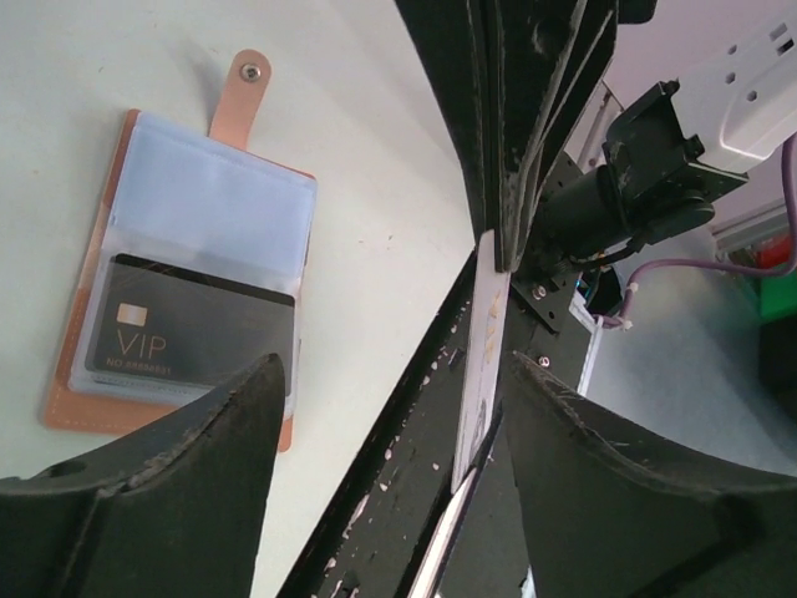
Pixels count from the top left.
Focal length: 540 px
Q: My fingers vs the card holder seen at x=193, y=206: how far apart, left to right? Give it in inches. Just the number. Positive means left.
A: 3.8
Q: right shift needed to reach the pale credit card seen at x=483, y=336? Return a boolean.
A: true
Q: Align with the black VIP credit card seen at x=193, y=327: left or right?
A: left
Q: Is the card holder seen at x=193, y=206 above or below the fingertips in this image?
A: above
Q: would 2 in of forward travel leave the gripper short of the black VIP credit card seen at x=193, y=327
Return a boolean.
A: true
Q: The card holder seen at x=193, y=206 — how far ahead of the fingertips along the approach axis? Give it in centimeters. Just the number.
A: 12.0
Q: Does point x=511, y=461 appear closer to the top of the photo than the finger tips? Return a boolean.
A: false
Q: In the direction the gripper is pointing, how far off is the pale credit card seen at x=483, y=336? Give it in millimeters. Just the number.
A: 21
